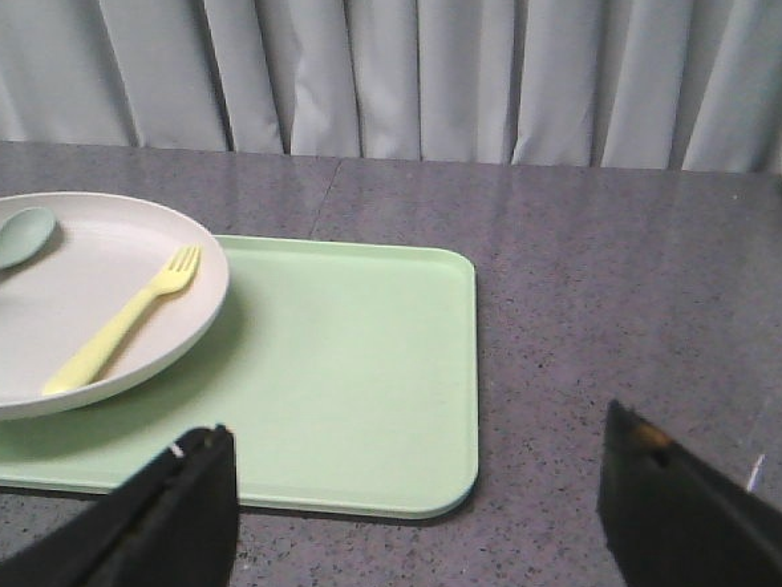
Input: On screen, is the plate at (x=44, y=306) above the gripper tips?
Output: yes
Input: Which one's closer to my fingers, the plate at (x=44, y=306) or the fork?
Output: the fork
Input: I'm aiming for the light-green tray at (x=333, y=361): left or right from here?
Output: left
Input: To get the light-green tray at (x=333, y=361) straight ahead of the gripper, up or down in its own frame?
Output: down
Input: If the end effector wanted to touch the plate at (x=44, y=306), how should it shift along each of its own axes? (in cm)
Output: 26.4 cm left; 10.7 cm down; 34.2 cm forward
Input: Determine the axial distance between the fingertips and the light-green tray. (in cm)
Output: 28.7 cm
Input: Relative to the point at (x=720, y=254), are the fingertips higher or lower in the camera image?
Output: lower
